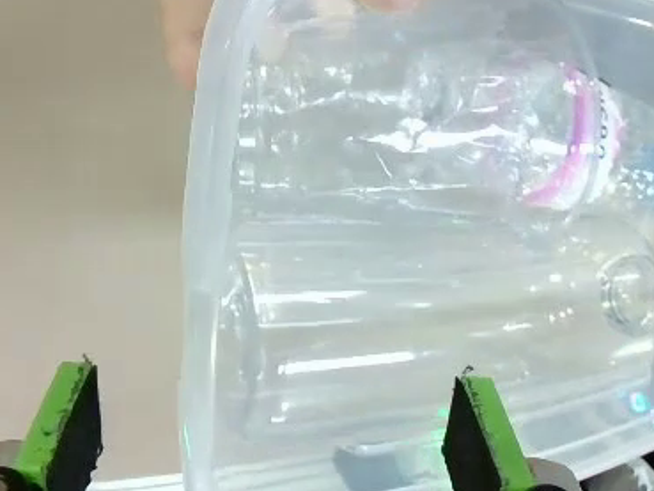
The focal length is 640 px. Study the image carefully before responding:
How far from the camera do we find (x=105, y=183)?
16.55 inches

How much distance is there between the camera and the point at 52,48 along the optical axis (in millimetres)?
364

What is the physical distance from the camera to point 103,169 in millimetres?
415

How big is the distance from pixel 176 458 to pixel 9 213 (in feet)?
0.947

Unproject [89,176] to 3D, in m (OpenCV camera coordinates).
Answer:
(-0.161, -0.047, 0.414)

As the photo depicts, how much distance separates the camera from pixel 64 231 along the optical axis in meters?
0.424

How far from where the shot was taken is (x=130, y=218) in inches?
17.31

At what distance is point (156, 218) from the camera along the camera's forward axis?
1.470 ft

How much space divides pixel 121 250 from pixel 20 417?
0.178 meters

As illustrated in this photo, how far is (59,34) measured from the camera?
0.362 metres

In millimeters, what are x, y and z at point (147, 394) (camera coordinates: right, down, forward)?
(-149, 127, 518)

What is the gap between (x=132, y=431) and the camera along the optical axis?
1.745 ft

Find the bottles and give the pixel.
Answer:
(452, 146)
